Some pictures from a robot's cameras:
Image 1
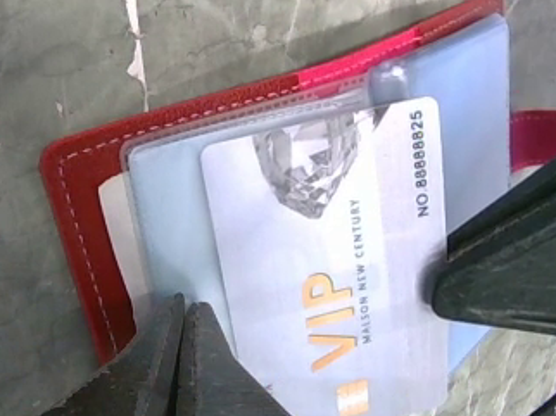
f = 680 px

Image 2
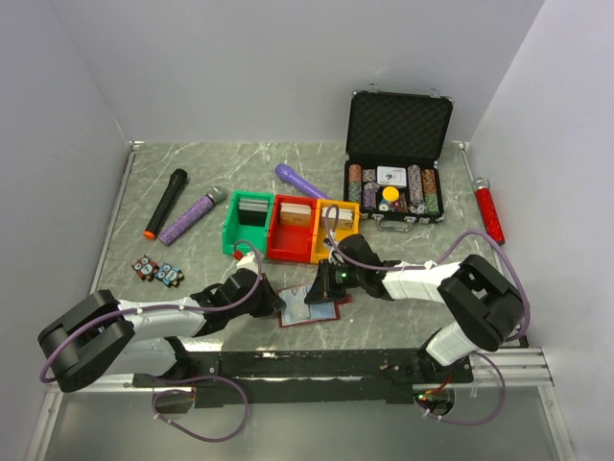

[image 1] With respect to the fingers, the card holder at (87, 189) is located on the left.
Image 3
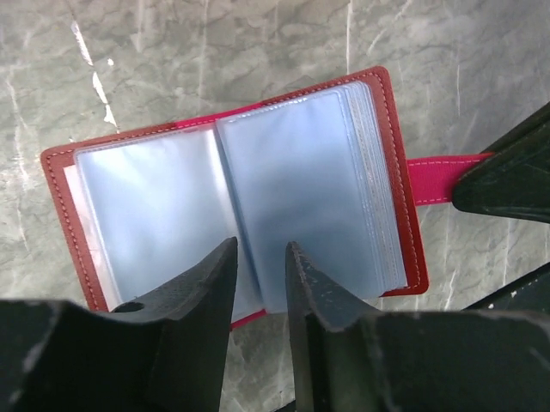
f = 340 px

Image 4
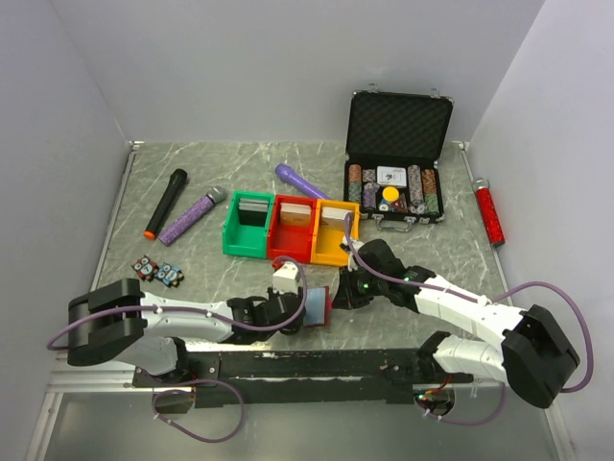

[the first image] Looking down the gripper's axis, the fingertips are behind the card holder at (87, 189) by one centimetre.
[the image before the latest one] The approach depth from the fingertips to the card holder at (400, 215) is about one centimetre.
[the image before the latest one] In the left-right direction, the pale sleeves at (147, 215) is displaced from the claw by five centimetres to the left.
